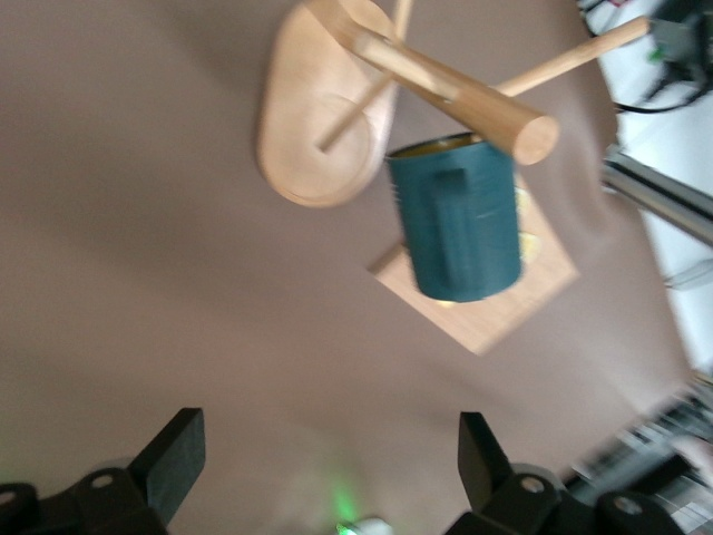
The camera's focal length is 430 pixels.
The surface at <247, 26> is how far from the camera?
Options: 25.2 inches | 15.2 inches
15.2 inches

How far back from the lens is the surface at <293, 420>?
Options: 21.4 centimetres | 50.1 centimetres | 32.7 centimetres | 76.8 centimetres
76.8 centimetres

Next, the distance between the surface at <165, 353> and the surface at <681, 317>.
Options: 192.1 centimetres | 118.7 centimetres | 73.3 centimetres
118.7 centimetres

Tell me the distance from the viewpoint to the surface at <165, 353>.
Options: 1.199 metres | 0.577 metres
0.577 metres

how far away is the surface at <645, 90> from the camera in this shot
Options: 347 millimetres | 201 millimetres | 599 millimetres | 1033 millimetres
599 millimetres

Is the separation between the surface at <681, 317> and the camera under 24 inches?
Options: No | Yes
No

